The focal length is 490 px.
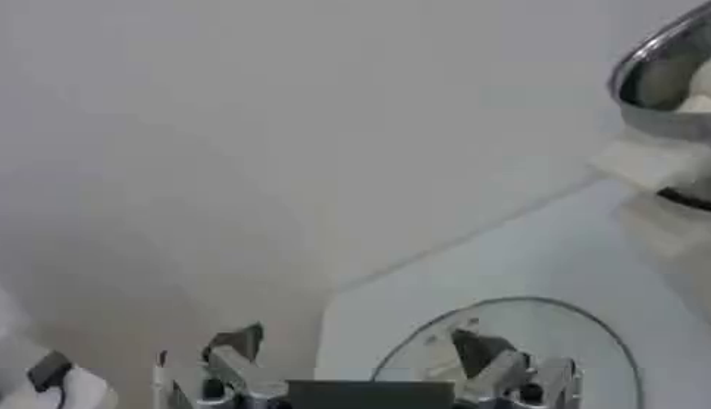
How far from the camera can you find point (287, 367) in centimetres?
88.4

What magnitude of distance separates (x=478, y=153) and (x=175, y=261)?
20.38 inches

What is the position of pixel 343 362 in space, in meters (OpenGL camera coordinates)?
(-0.017, -0.213, -0.650)

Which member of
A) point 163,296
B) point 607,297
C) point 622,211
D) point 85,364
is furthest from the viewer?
point 85,364

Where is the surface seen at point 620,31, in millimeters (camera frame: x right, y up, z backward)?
(336, 219, -631)

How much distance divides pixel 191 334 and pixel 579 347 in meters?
0.654

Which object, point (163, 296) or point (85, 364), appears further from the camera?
point (85, 364)

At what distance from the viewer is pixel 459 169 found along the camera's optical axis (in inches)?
28.19

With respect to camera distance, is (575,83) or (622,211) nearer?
(622,211)

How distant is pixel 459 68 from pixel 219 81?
331 millimetres

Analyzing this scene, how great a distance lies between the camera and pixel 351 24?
641 millimetres

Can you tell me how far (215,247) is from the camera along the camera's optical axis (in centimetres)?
79.0

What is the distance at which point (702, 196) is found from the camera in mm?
332

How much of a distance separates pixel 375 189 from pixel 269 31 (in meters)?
0.267

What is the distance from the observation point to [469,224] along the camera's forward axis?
0.750 metres

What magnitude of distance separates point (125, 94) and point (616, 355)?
27.21 inches

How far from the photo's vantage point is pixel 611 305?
20.05 inches

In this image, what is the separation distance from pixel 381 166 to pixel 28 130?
21.31 inches

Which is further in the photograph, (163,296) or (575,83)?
(163,296)

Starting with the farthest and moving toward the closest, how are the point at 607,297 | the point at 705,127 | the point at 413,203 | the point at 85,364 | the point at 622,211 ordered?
the point at 85,364 → the point at 413,203 → the point at 607,297 → the point at 622,211 → the point at 705,127

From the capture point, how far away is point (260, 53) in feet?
2.169

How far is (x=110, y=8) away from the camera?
646mm

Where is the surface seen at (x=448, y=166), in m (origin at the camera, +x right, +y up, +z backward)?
(0.135, 0.054, -0.715)
